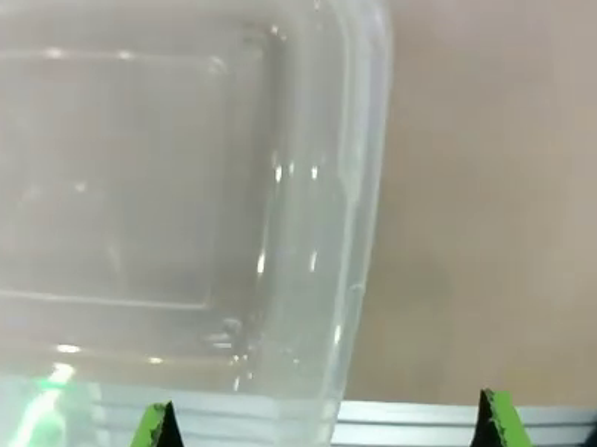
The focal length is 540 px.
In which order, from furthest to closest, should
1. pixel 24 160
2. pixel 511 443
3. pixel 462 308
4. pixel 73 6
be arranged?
pixel 462 308, pixel 24 160, pixel 73 6, pixel 511 443

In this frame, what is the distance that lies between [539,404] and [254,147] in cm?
21.3

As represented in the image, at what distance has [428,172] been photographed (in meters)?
0.225

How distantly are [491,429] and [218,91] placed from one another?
160mm

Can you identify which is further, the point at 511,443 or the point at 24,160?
the point at 24,160

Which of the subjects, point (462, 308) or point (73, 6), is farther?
point (462, 308)

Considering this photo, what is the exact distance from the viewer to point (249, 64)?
8.22 inches

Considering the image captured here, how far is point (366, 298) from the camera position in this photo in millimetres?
248

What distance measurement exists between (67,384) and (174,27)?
0.631ft

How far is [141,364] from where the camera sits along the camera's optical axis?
10.29 inches

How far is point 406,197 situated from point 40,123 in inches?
6.40

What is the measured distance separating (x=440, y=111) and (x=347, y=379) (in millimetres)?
140

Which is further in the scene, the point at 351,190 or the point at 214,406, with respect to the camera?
the point at 214,406

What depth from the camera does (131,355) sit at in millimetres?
259

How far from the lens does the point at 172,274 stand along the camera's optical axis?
0.795 ft

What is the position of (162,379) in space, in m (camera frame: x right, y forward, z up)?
(-0.071, 0.266, -0.080)

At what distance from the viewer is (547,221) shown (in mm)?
233

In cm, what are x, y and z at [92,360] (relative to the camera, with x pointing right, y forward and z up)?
(-10.8, 26.1, -6.9)

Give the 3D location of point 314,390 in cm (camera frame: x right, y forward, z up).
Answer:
(0.8, 26.5, -8.4)

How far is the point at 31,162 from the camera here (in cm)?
22.2

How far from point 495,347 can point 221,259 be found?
145mm

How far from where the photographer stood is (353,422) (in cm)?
46.5

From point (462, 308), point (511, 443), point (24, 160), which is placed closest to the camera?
point (511, 443)
